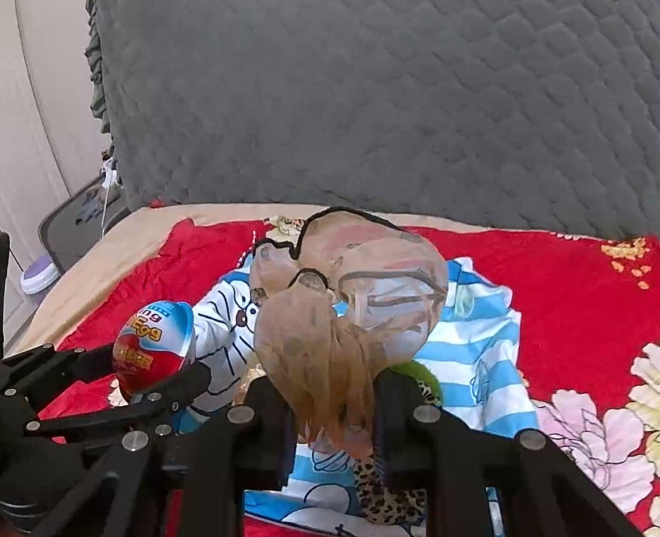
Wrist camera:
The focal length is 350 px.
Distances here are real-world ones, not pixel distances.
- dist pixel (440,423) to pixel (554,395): 10.5 inches
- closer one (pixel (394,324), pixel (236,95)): pixel (394,324)
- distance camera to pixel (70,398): 12.3 inches
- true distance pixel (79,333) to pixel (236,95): 17.7 inches
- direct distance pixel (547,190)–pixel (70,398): 28.3 inches
